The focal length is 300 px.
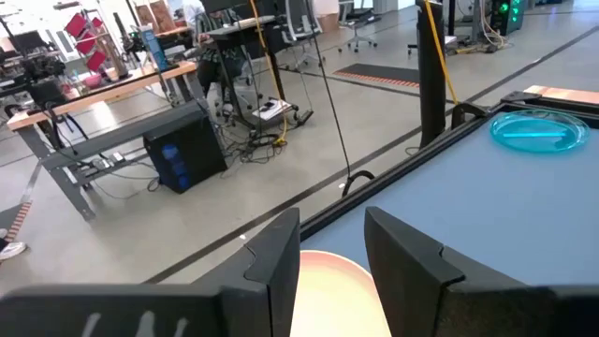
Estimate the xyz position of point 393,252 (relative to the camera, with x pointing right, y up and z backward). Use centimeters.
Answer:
(2.4, -2.1, -7.8)

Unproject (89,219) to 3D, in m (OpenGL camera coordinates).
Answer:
(-1.599, -0.362, -2.257)

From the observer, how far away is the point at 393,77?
3641 mm

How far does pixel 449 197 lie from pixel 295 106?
2575 mm

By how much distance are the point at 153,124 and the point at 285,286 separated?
239.3 centimetres

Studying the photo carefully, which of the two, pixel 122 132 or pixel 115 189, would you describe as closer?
pixel 122 132

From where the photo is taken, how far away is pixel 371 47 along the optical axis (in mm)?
4980

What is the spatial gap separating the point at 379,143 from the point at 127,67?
2.052 m

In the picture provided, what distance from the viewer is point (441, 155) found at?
0.600 meters

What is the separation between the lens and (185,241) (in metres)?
1.852

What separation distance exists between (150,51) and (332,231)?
7.115ft

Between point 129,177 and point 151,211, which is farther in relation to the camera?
point 129,177

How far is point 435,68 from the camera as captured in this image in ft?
4.624

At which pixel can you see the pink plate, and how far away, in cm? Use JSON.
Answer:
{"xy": [333, 300], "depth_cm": 34.0}

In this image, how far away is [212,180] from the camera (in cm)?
240.3

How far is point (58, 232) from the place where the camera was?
2191 mm

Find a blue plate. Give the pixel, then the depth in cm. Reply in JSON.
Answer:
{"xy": [537, 130], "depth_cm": 60.0}

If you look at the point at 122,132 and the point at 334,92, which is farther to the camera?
the point at 334,92

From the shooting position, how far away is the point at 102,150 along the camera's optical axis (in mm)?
2146
